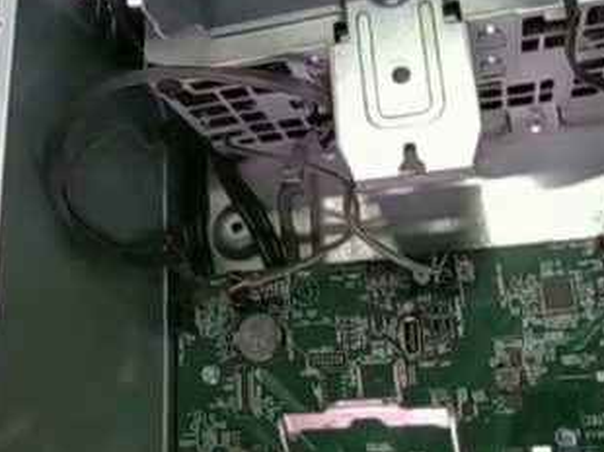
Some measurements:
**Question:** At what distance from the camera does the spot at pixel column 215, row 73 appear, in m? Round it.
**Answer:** Estimated at 0.27 metres.

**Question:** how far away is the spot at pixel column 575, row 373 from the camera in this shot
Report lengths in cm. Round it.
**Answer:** Maybe 31 centimetres.

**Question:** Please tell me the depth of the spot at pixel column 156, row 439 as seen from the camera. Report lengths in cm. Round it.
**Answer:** About 32 centimetres.

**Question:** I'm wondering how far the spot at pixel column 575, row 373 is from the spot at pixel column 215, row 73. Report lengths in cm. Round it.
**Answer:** Estimated: 18 centimetres.

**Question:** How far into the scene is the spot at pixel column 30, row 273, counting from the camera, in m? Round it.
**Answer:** About 0.24 metres.

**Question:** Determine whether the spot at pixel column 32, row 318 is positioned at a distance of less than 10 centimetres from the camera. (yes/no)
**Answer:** No.

